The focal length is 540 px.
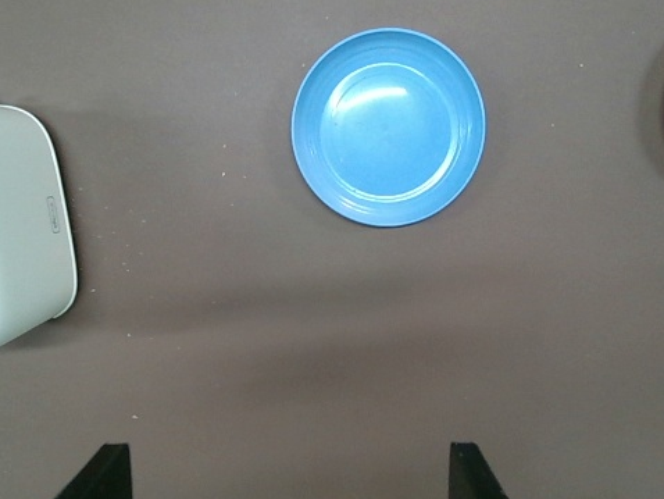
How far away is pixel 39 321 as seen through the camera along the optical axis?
53.0cm

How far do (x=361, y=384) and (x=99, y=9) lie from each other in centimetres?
49.3

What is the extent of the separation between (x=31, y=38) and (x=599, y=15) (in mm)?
589

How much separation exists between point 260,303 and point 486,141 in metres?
0.304

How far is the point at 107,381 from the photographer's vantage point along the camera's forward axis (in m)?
0.620

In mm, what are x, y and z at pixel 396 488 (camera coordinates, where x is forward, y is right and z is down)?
(646, 78, 288)

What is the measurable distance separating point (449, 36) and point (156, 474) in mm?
599

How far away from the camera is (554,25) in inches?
21.86

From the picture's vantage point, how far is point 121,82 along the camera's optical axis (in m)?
0.561

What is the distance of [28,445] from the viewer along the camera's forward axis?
0.634 meters

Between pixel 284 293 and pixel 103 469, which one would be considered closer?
pixel 103 469

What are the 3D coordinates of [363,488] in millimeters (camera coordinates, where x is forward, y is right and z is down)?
(646, 38, 288)

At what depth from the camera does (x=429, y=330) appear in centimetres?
61.2

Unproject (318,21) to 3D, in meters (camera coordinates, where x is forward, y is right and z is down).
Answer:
(0.552, -0.014, -0.234)

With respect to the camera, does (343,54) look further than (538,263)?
No

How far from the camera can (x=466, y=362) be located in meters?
0.618

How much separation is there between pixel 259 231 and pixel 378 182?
0.140 metres

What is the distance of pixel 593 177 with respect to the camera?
0.583 m

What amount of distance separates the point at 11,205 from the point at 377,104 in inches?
14.20

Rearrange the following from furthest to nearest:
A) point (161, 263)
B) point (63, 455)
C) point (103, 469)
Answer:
point (63, 455), point (161, 263), point (103, 469)

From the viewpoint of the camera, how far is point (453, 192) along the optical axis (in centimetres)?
56.4

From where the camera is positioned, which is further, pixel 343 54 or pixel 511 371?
pixel 511 371

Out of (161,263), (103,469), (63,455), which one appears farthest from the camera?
(63,455)
